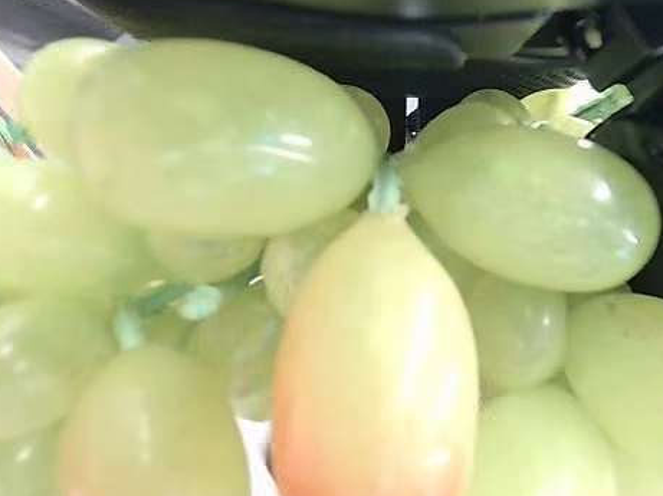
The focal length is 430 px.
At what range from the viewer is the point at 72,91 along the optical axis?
0.070 m

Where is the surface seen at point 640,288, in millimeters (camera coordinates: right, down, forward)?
(50, 7, 64)

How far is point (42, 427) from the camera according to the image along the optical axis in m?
0.080

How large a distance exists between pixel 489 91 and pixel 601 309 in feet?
0.154

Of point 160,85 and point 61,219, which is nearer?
point 160,85

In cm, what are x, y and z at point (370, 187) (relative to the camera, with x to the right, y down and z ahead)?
(0.6, -0.9, 6.5)

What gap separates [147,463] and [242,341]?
2.1cm

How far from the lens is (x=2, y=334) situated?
77 mm

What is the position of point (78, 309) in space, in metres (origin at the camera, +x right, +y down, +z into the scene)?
(-0.042, 0.010, 0.082)

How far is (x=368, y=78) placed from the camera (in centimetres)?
7.4

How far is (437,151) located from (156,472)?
0.063m

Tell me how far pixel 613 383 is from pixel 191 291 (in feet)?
0.229

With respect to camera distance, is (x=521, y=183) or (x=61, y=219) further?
(x=61, y=219)

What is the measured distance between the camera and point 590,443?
0.061 metres

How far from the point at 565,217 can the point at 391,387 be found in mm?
32

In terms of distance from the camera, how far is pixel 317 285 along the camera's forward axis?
0.212ft

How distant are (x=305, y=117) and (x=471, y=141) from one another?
0.025 metres

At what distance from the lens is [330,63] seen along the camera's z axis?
64 mm

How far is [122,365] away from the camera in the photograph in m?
0.078

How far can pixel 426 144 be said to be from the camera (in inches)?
2.90
